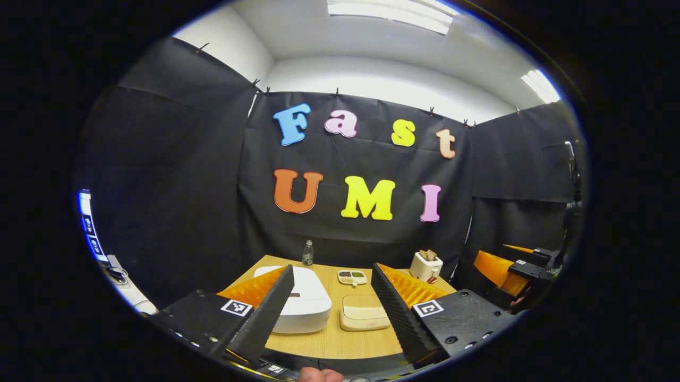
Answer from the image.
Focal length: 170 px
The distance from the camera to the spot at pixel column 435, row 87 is 114.6cm.
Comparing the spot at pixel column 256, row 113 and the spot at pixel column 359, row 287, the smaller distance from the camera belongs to the spot at pixel column 359, row 287.
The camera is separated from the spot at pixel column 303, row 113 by 106.0cm.
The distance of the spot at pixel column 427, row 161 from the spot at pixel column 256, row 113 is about 127.4cm.
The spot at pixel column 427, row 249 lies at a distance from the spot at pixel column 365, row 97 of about 134.5cm.
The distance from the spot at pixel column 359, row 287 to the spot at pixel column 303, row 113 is 126.8cm.
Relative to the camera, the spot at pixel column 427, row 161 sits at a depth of 101.8cm.
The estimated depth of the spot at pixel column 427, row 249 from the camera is 102.5cm.
